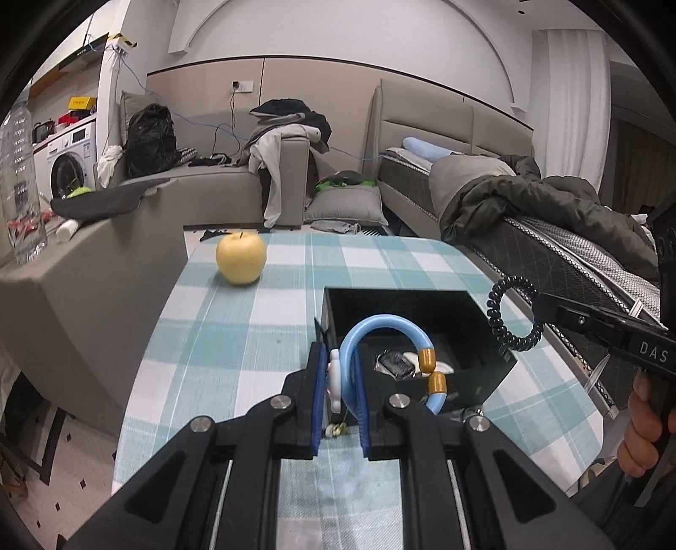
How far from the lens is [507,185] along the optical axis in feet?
2.08

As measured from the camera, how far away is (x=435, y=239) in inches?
43.25

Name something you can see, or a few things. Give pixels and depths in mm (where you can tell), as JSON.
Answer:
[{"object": "yellow apple", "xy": [241, 258], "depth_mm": 333}, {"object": "blue bracelet", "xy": [387, 334]}, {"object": "checked table", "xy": [237, 339], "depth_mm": 283}, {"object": "black box", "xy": [461, 322], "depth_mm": 290}, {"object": "watch", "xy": [395, 363], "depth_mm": 258}]

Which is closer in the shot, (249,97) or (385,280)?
(385,280)

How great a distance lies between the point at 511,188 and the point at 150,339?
0.92 meters

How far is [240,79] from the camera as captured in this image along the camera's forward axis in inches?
53.70

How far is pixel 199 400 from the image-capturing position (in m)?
0.21

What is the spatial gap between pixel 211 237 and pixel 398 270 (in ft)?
3.71

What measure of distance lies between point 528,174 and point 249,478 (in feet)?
5.34

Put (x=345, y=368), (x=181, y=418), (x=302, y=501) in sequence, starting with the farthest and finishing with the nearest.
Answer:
(x=181, y=418), (x=302, y=501), (x=345, y=368)

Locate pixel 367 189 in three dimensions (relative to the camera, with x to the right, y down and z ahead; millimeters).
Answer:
(193, -632, 1582)

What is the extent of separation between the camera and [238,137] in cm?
145.8

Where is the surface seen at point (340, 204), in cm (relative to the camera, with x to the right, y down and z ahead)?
(2.0, -48.9, 146.8)

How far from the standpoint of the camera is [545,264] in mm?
562

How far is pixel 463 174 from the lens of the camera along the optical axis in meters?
0.85

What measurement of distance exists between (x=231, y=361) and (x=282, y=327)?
78 millimetres

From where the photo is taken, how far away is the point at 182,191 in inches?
44.80

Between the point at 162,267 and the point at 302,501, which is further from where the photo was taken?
the point at 162,267
